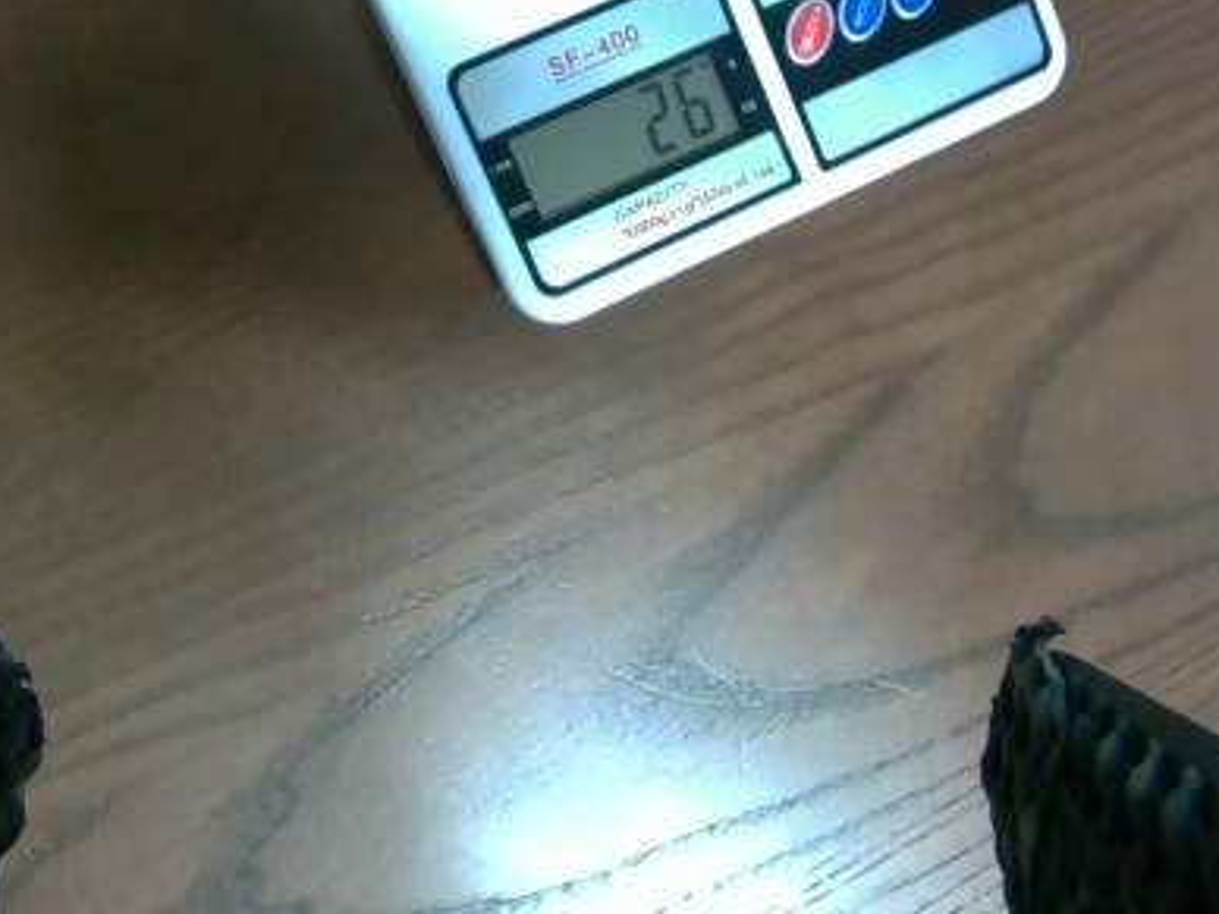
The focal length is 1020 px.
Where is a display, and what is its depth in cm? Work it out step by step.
Location: (655, 124)
Endpoints: (526, 179), (724, 91)
Apparent size = √((724 − 526)² + (179 − 91)²) = 217 px
Real size ≈ 5.1 cm
Distance from the camera = focal length × real size ÷ apparent size = 1020 × 5.1 ÷ 217 = 24.0 cm
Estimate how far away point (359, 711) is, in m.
0.233
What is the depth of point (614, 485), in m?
0.244
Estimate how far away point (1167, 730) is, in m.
0.076
